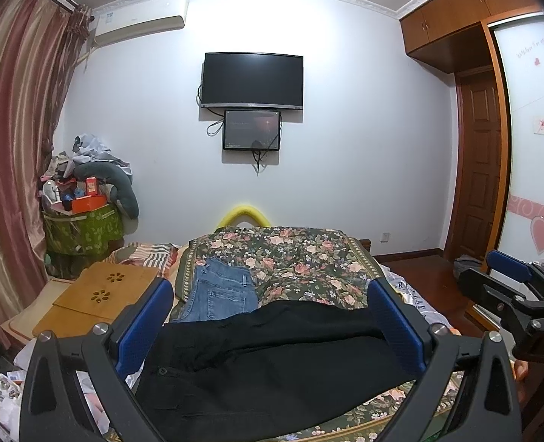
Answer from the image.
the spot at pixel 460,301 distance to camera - 130.7 centimeters
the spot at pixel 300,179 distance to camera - 170.9 centimeters
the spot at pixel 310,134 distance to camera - 161.8 centimeters
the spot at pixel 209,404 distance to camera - 24.1 centimeters
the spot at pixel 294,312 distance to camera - 50.2 centimeters
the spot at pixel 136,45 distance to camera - 121.1 centimeters
